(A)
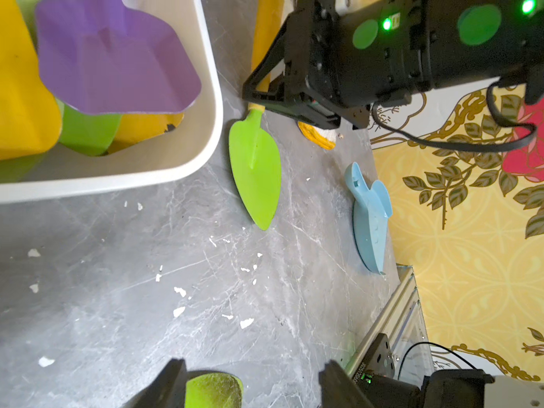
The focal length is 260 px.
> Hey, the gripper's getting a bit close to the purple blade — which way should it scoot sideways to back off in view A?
right
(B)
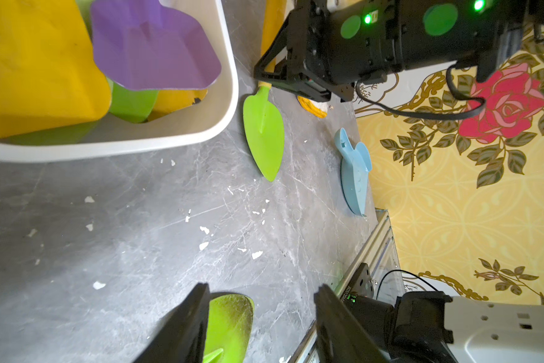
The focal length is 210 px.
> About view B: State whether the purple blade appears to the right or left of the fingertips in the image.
left
